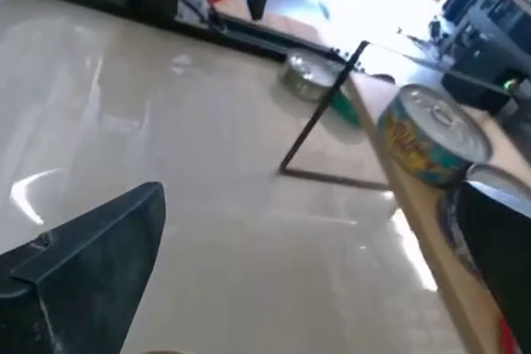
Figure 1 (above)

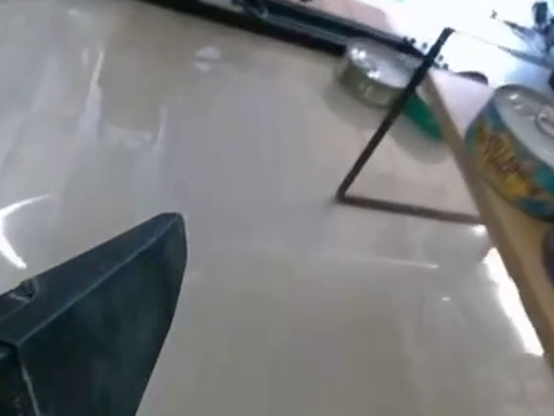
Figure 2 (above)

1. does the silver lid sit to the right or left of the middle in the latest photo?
right
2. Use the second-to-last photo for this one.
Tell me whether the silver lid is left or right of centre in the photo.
right
